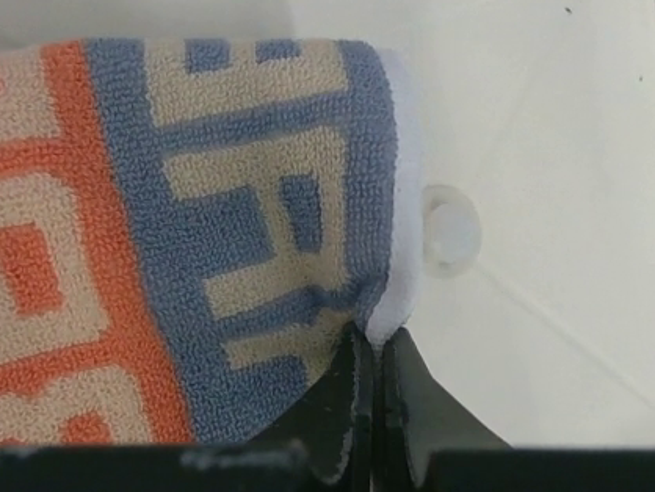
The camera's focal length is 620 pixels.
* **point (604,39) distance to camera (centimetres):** 25.2
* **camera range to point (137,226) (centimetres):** 14.3
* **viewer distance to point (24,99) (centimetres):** 13.8
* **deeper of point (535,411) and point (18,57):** point (535,411)
